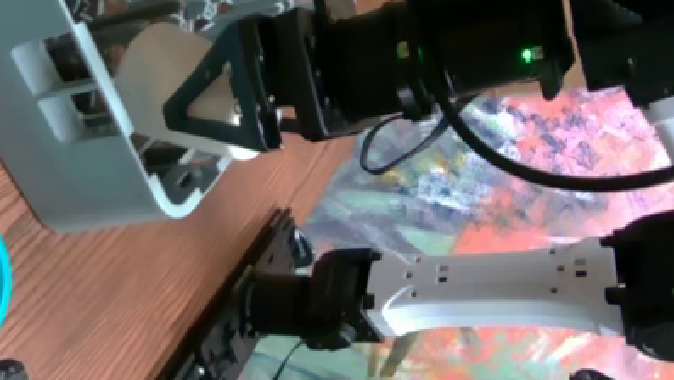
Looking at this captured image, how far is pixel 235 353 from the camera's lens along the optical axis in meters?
0.514

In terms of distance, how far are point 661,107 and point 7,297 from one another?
0.368m

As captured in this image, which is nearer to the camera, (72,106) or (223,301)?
(72,106)

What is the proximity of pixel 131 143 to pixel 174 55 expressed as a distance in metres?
0.061

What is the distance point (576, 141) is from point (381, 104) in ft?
2.798

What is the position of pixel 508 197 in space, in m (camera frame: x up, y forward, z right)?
(-0.015, 1.067, 0.321)

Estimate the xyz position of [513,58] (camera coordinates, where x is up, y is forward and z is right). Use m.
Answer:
(0.060, 0.259, 0.080)

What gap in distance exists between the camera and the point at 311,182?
0.797 m

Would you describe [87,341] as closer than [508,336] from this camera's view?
Yes

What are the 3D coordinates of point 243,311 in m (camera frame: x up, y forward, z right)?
(-0.121, 0.543, -0.094)

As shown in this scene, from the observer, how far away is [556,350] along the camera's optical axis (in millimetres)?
1191

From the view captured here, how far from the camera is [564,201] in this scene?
1046 millimetres

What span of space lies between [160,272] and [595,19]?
1.269 feet

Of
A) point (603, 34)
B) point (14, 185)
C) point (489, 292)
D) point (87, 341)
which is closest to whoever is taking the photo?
point (603, 34)

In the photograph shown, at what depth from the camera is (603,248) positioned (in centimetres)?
41.9

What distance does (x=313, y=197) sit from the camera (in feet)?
2.636

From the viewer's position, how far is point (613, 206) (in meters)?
1.022

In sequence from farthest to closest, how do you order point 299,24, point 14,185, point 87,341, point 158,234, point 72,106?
point 158,234, point 87,341, point 14,185, point 72,106, point 299,24

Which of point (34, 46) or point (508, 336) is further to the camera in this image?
point (508, 336)

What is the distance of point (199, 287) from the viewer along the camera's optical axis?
0.530m

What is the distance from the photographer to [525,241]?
1.087 m

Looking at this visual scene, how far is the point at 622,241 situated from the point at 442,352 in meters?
0.910

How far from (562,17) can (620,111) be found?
33.13 inches
